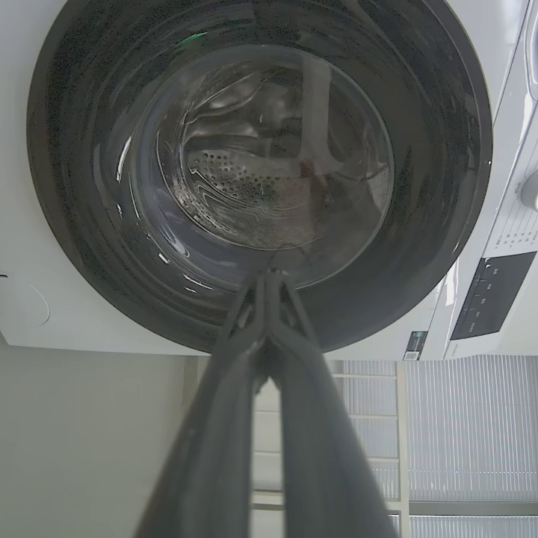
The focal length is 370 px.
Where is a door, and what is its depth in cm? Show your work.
Location: (83, 186)
Opposite edges: (32, 176), (487, 176)
Size in the image = 487 − 32 = 455 px
Actual size ≈ 50.6 cm
Distance = focal length × actual size / size in the image = 370 × 50.6 / 455 = 41.1 cm
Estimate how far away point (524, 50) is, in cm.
35.7
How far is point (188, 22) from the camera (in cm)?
34.0
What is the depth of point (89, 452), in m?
0.95
